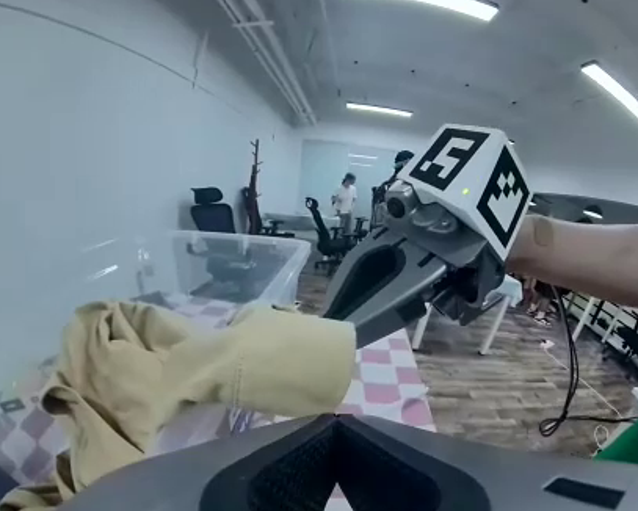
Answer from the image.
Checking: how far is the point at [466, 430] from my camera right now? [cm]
That's 107 cm.
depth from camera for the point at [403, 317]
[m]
0.16 m or so.
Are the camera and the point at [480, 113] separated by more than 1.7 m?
Yes
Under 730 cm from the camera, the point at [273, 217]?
Yes
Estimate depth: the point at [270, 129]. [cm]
The point at [270, 129] sits about 403 cm away.
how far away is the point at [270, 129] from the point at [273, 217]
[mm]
1603 mm
